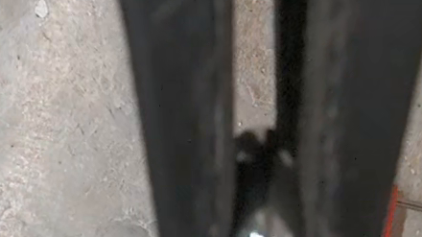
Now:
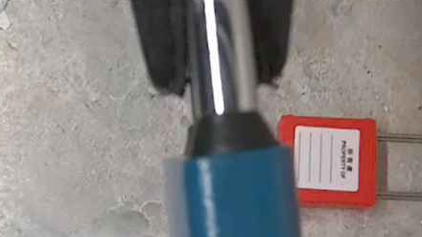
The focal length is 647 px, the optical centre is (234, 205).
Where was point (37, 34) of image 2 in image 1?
[73, 28]
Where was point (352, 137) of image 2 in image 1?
hidden
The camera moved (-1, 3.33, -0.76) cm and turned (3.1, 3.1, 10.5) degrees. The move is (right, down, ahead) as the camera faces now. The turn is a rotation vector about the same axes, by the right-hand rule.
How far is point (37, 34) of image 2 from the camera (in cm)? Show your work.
In image 1: (73, 28)
Lens distortion: small, but non-square pixels can throw off triangulation
Estimated depth ≈ 32.4 cm
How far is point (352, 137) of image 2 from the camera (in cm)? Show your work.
In image 1: hidden, so can't triangulate
Estimated depth ≈ 30.3 cm
